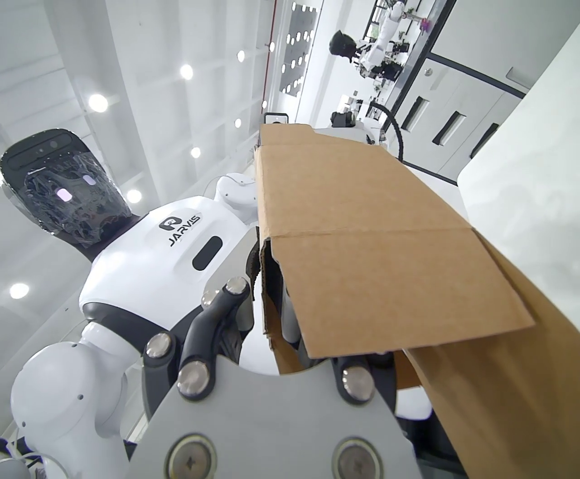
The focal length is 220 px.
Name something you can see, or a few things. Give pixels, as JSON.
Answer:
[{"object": "carton", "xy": [363, 236]}]

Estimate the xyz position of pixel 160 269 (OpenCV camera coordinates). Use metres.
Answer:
(-0.169, 0.049, 0.303)

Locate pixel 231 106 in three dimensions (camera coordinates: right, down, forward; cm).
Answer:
(-138.3, -351.4, 590.1)

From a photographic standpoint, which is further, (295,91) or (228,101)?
(295,91)

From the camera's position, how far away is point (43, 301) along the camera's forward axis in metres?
3.222

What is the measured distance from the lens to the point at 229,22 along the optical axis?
15.972 ft

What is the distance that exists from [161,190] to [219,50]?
3.629 metres

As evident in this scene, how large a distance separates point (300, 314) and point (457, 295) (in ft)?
0.178

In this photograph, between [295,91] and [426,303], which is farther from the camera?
[295,91]

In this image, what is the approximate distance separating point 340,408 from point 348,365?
11 mm

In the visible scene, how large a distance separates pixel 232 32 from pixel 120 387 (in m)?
7.086

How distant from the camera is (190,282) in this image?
1.030ft

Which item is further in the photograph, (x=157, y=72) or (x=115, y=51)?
(x=157, y=72)

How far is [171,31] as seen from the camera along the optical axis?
3.724 m

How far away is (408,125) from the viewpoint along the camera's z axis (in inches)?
30.30

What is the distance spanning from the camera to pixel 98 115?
3.207 m

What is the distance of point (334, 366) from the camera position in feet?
0.204

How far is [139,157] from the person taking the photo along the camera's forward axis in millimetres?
3872
